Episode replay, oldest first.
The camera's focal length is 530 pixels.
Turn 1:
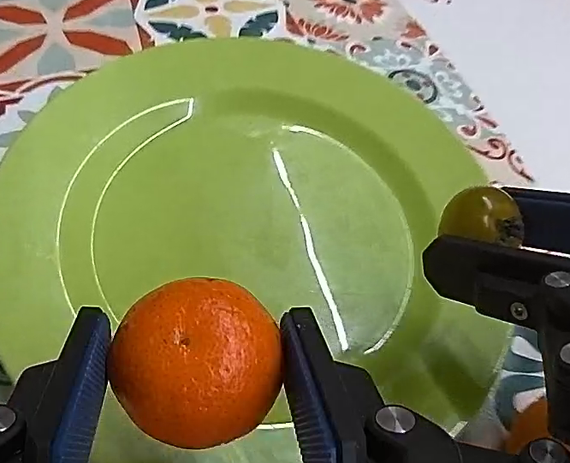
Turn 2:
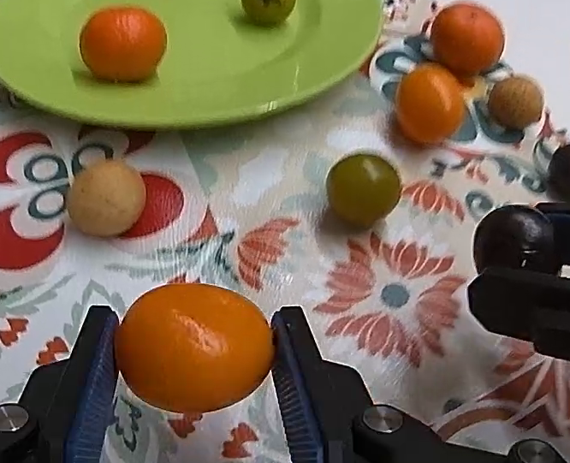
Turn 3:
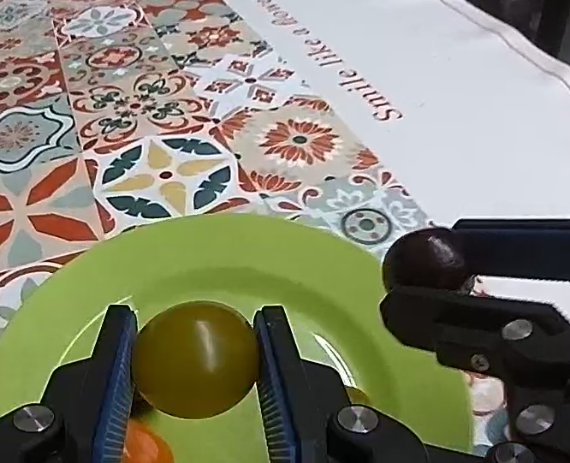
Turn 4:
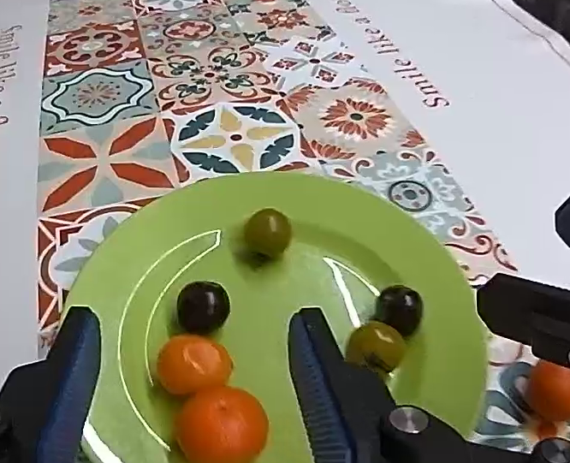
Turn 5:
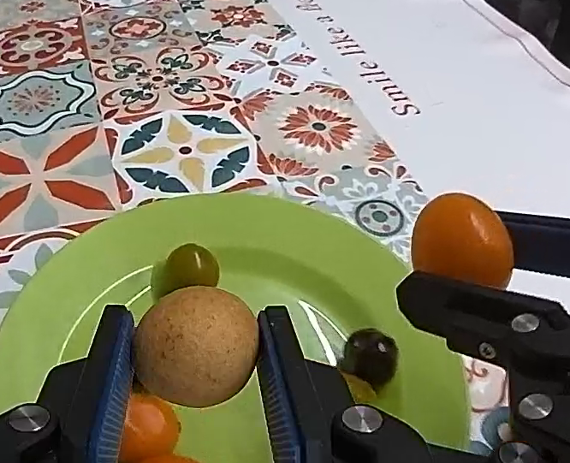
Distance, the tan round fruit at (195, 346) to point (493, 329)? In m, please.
0.073
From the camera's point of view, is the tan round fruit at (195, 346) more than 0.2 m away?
nope
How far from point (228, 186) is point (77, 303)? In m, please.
0.127
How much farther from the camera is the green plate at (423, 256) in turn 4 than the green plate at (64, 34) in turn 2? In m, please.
0.049
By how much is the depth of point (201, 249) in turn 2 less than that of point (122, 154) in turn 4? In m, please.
0.178
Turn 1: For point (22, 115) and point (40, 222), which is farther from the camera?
point (22, 115)
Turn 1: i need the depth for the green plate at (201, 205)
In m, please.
0.219
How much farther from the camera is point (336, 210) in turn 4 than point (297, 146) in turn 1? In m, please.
0.074
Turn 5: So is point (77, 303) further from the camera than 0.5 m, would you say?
nope
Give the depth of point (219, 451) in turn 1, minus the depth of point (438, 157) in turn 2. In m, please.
-0.071
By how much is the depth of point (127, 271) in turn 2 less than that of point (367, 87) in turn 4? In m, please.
0.263
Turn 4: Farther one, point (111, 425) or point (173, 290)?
point (173, 290)
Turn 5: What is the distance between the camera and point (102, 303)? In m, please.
0.247
